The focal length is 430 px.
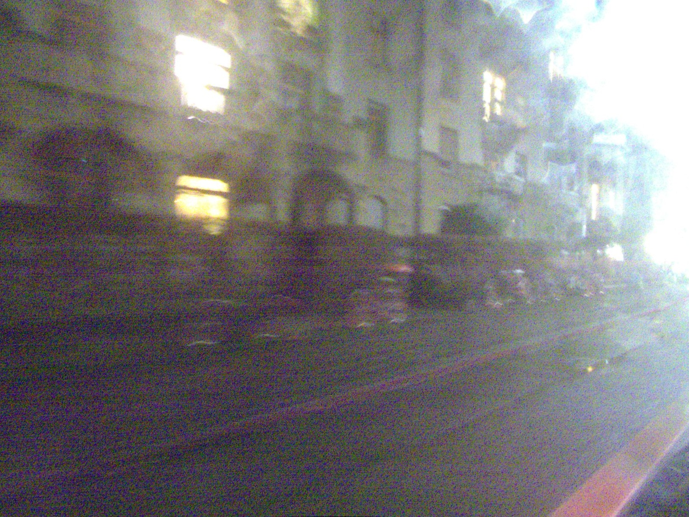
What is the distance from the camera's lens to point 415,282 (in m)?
12.4

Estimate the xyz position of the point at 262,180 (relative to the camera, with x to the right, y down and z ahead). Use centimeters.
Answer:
(-255, -232, 1314)

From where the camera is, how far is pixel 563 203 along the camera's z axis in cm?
2632

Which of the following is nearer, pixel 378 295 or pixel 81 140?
pixel 378 295

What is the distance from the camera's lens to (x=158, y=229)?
6.00m

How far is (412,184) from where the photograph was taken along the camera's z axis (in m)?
18.7

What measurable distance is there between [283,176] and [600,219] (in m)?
29.6

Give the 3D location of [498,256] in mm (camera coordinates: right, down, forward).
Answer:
(4306, -51, 12121)

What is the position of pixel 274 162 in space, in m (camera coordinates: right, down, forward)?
(-1.93, -2.53, 11.68)

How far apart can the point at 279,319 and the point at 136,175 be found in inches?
248

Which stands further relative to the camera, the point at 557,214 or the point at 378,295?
the point at 557,214

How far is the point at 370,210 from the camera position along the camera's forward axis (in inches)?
681

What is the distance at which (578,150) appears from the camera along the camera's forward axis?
2771cm

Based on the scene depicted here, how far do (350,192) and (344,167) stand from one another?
0.93m

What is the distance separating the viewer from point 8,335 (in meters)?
4.95

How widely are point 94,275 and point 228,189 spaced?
751 cm

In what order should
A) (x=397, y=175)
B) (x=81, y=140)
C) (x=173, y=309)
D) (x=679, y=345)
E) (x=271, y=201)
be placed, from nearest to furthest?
(x=173, y=309) → (x=679, y=345) → (x=81, y=140) → (x=271, y=201) → (x=397, y=175)

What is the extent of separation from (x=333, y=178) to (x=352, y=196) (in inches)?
54.0

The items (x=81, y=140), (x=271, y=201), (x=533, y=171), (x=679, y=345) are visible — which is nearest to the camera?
(x=679, y=345)

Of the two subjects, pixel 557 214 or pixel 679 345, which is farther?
pixel 557 214

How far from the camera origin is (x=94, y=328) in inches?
219

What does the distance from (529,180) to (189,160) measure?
2204 cm

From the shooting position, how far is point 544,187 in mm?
26707
